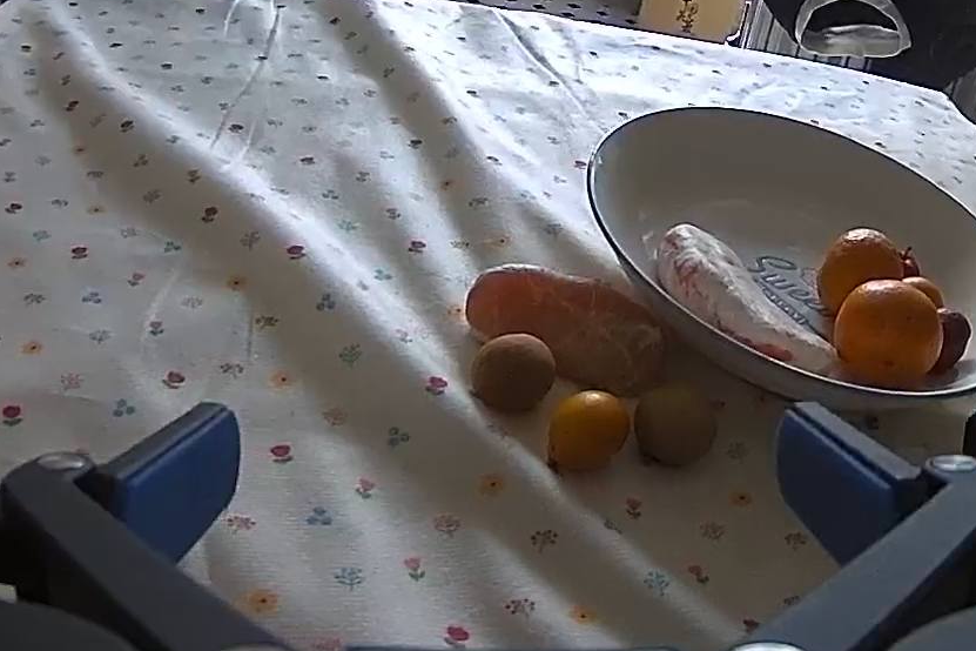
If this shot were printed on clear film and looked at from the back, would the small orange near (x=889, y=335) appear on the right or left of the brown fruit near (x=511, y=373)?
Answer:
left
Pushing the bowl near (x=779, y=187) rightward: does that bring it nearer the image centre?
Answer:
no
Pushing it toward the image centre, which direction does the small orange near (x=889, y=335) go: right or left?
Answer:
left
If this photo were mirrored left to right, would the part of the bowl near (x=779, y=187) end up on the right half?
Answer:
no
